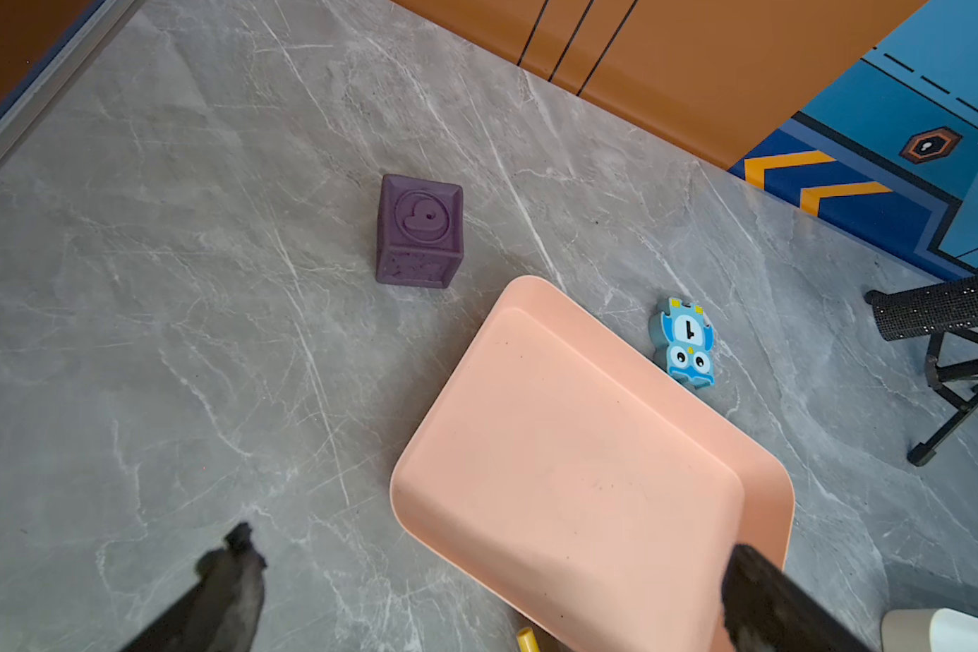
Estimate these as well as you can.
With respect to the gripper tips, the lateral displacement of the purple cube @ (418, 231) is 5 cm to the left.
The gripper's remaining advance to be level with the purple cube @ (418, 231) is 24 cm.
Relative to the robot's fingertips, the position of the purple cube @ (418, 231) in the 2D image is higher.
